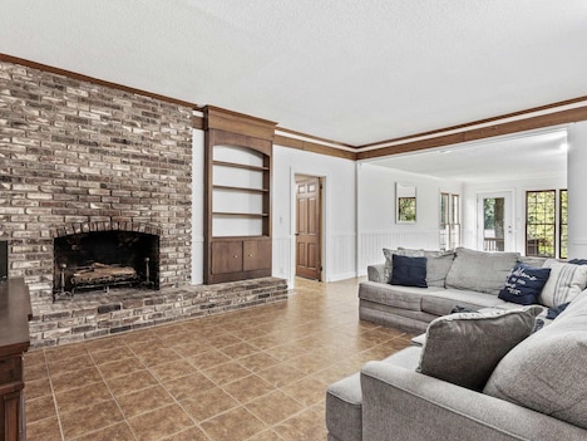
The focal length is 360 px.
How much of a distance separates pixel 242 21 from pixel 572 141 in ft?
14.0

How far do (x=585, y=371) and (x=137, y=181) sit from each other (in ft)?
14.2

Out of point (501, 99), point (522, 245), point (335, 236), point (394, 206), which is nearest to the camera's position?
point (501, 99)

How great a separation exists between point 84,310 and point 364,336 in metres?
2.80

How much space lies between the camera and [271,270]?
5.68 meters

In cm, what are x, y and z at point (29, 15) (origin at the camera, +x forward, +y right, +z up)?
(271, -197, 152)

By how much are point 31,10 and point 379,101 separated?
3.51m

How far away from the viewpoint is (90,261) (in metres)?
4.31

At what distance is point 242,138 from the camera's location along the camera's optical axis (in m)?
5.29

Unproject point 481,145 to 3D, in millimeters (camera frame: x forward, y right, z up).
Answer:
(5523, 2871, 1151)

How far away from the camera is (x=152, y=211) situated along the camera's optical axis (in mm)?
4394

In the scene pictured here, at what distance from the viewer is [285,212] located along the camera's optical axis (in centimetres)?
611

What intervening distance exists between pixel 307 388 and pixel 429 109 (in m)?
3.95

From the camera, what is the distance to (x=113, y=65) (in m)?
3.59

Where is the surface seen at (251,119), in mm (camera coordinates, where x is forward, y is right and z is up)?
(5315, -619, 1473)

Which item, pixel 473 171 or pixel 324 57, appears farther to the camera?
pixel 473 171

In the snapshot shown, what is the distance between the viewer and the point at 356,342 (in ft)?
11.4

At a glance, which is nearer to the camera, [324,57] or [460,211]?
[324,57]

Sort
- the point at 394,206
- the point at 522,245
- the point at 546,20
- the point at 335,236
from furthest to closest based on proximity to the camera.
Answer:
the point at 522,245
the point at 394,206
the point at 335,236
the point at 546,20

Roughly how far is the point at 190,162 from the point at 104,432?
132 inches

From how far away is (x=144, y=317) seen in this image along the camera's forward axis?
3.93 m

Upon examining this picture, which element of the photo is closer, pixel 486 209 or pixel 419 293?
pixel 419 293

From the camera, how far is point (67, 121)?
12.5 ft
